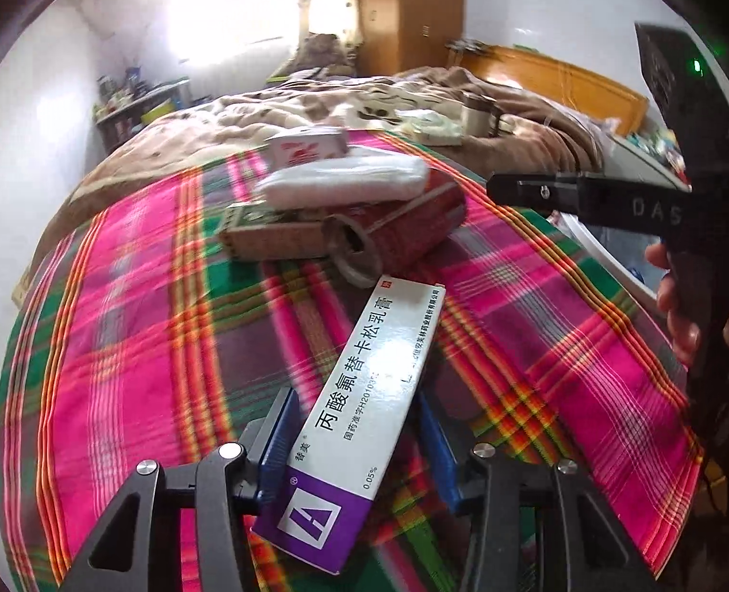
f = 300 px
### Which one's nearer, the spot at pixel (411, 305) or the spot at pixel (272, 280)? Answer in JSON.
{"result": "spot at pixel (411, 305)"}

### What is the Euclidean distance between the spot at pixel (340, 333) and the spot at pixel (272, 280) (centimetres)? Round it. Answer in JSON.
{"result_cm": 6}

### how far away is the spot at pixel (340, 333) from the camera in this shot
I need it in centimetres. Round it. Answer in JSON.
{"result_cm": 15}

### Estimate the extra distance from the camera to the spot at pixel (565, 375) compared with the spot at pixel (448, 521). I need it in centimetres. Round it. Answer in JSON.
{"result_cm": 4}

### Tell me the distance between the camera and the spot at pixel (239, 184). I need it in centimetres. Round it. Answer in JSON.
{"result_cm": 27}

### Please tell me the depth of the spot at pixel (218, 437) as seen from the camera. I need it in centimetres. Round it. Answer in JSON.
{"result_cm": 11}

